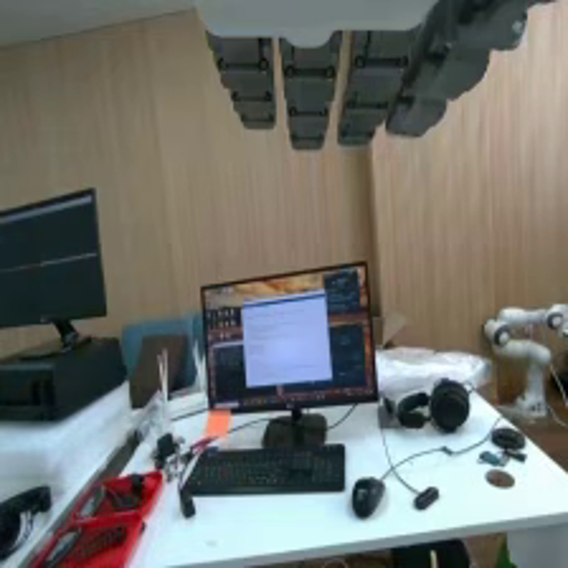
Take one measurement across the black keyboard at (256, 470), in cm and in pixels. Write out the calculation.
Physical span ≈ 40.9 cm
Edges: (193, 473), (342, 467)
Apparent span = √((342 − 193)² + (473 − 467)²) = 149 px
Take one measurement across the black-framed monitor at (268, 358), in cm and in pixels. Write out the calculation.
Physical span ≈ 50.7 cm
Edges: (208, 364), (372, 350)
Apparent span = √((372 − 208)² + (364 − 350)²) = 165 px
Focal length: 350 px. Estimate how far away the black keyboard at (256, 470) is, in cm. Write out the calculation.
Distance from the camera = focal length × physical span / apparent span = 350 × 40.9 / 149 = 96.1 cm
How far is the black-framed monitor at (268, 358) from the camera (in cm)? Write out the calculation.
Distance from the camera = focal length × physical span / apparent span = 350 × 50.7 / 165 = 107.5 cm
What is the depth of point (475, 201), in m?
2.384
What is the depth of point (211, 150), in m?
2.560
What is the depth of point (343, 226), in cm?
257.1
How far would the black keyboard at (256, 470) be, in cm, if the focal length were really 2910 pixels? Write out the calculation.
Distance from the camera = focal length × physical span / apparent span = 2910 × 40.9 / 149 = 798.8 cm
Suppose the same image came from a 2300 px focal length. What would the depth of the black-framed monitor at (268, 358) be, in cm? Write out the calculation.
Distance from the camera = focal length × physical span / apparent span = 2300 × 50.7 / 165 = 706.7 cm
